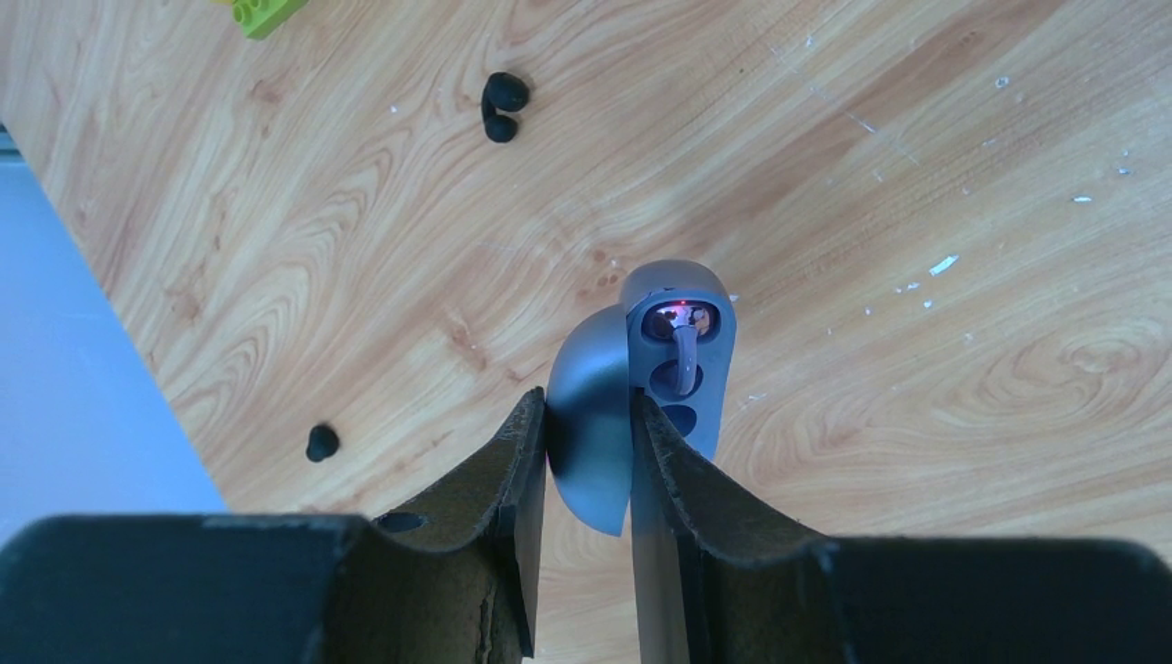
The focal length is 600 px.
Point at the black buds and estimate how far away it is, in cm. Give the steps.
Position in the image: (501, 101)
Edge pixels: (490, 139), (513, 75)
Size in the image = √((513 - 490)² + (139 - 75)²) = 68 px
Actual size ≈ 2.7 cm
Depth = focal length × actual size / size in the image = 600 × 2.7 / 68 = 23.8 cm
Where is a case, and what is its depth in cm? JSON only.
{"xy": [676, 346], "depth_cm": 14.1}
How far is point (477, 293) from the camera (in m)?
0.288
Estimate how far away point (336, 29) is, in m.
0.288
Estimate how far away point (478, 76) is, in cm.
25.5
